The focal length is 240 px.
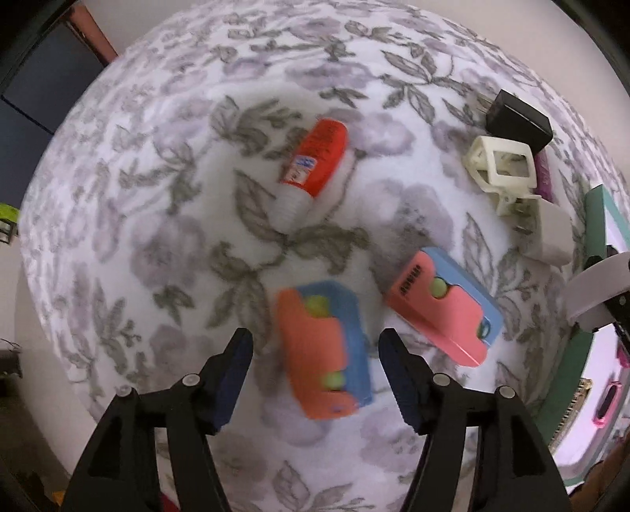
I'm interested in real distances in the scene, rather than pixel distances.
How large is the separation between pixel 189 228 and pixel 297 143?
92 millimetres

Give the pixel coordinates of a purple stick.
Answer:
(545, 175)

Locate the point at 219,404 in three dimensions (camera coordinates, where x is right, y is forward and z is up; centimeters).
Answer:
(-3.1, 6.6, -4.4)

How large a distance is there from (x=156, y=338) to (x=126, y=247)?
0.078 m

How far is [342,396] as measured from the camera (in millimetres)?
99

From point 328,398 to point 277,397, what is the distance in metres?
0.043

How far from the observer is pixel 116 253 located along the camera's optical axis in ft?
0.491

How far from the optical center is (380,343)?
0.112 metres

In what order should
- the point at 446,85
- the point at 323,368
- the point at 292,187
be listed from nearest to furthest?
1. the point at 323,368
2. the point at 292,187
3. the point at 446,85

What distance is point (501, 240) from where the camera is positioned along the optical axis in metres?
0.127

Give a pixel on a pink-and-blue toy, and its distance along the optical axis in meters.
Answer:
(324,352), 0.101 meters

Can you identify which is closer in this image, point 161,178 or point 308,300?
point 308,300

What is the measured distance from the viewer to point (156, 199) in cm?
15.2

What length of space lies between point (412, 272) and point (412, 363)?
4.6cm

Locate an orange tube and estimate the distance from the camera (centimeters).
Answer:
(315, 166), 12.3 centimeters

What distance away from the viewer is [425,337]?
0.410 feet

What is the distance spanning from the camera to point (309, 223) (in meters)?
0.139

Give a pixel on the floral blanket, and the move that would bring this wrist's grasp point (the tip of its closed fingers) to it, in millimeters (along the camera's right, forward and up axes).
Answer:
(157, 196), offset (-121, 21, 92)

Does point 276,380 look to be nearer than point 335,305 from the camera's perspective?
No

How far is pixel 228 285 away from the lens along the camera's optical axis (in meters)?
0.138

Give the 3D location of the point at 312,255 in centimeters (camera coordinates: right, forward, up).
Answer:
(-0.1, 13.6, 0.8)
